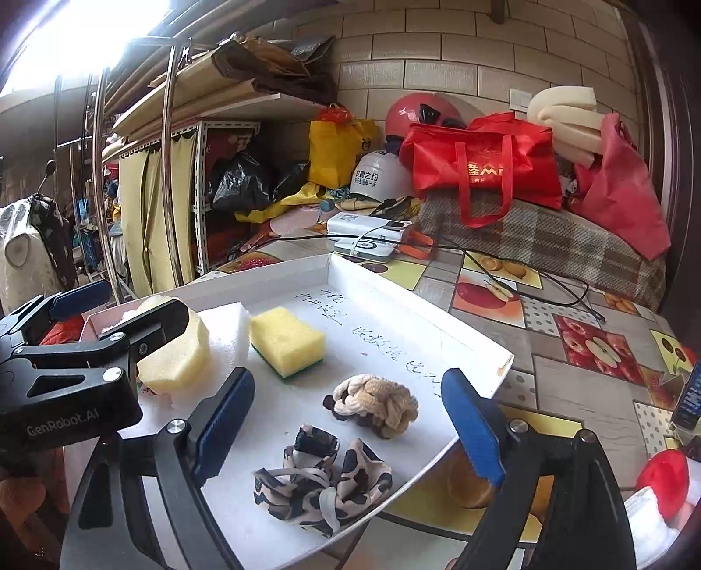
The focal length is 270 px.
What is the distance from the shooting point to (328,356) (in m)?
0.229

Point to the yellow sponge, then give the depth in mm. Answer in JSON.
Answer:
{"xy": [287, 340], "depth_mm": 198}

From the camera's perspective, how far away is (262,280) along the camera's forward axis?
0.959 feet

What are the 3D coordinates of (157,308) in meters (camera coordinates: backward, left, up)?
(-0.102, 0.088, -0.005)

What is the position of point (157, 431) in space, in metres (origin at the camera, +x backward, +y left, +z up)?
(-0.136, 0.132, -0.093)

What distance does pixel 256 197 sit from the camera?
0.828 m

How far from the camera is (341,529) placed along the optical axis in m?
0.083

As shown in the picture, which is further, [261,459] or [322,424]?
[322,424]

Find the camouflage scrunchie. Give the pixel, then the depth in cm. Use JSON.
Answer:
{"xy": [324, 487], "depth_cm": 9.9}

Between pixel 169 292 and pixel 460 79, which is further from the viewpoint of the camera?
pixel 460 79

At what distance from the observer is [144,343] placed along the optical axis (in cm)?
8.8

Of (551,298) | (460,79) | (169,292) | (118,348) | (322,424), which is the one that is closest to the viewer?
(118,348)

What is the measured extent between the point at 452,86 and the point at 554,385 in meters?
0.975

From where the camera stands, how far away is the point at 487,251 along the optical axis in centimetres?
58.9

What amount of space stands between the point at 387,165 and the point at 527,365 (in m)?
0.670

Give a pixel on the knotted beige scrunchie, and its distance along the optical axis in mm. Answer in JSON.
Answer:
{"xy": [377, 404], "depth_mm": 140}

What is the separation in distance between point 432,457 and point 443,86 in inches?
41.44

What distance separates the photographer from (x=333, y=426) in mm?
167

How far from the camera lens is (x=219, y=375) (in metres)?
0.155

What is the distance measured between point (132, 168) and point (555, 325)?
1766mm
